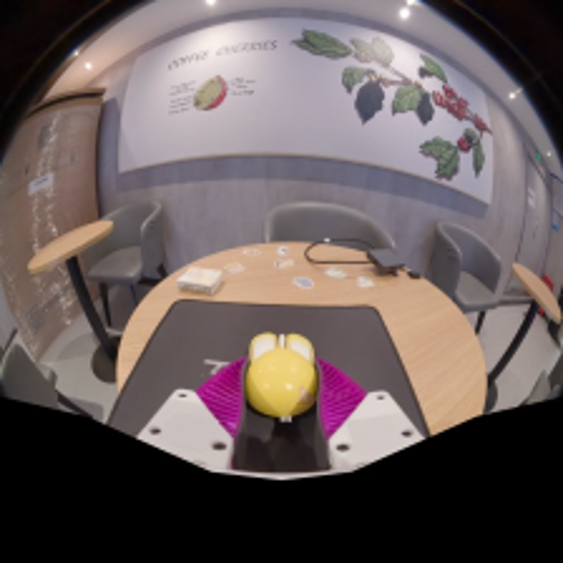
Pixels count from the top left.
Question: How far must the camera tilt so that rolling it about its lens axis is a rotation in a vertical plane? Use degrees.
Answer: 31°.

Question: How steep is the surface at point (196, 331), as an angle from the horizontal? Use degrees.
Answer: 1°.

